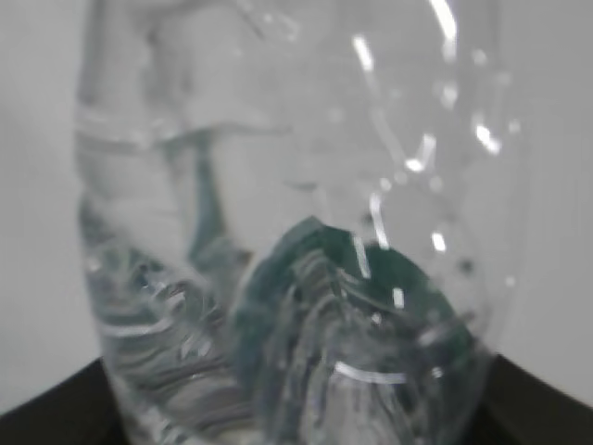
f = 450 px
Q: Compute the depth of the spot at pixel (56,158) in camera coordinates.
Options: 6.6in | 12.5in
A: 12.5in
Q: Compute the depth of the spot at pixel (531,334) in camera coordinates.
Options: 7.4in | 12.1in
A: 12.1in
Q: Compute the depth of the spot at pixel (1,103) in camera coordinates.
Options: 7.5in | 11.0in
A: 11.0in
